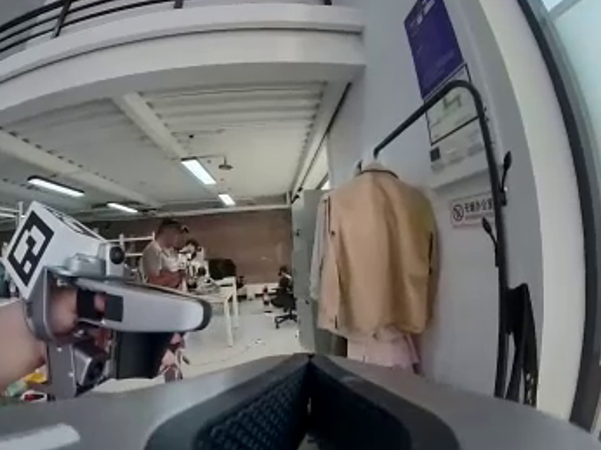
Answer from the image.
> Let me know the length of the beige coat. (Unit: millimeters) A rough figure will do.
727 mm.
